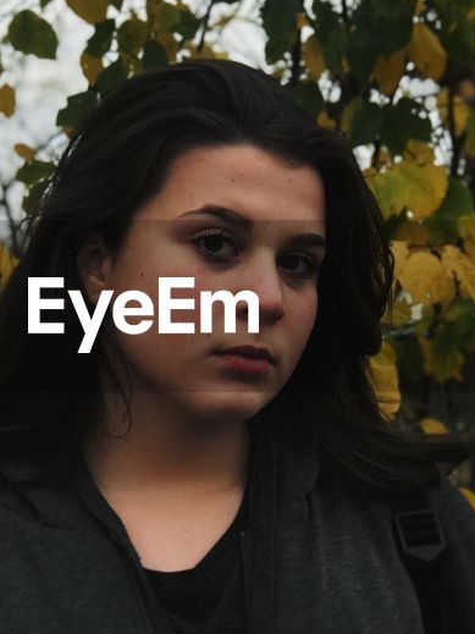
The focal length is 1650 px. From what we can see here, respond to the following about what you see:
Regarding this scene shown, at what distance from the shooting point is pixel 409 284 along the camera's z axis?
2.19 metres

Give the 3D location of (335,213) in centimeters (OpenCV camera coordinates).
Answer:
(11, -11, 181)

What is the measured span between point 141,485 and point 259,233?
0.92ft

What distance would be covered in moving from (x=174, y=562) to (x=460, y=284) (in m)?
0.91

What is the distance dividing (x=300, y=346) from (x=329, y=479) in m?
0.16

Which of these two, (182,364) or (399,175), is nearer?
(182,364)

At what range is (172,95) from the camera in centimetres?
169

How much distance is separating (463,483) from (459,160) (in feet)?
3.66

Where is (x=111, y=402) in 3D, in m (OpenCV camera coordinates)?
(-0.13, 0.09, 1.73)

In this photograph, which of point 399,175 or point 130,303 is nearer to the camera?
point 130,303

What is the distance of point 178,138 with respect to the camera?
167 centimetres

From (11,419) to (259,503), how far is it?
0.95 ft

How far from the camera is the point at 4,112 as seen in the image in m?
2.47

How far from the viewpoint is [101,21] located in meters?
2.39

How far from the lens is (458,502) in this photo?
1693 mm

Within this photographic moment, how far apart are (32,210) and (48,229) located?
0.30 metres

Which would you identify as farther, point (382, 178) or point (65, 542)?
point (382, 178)

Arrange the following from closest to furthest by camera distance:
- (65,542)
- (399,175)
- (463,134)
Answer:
(65,542) → (399,175) → (463,134)

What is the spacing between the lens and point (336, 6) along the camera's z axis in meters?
2.66

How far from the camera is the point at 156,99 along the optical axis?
1.69 metres

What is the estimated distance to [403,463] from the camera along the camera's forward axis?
1699mm

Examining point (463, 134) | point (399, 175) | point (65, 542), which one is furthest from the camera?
point (463, 134)

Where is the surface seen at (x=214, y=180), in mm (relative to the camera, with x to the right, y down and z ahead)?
(-23, -136, 1634)
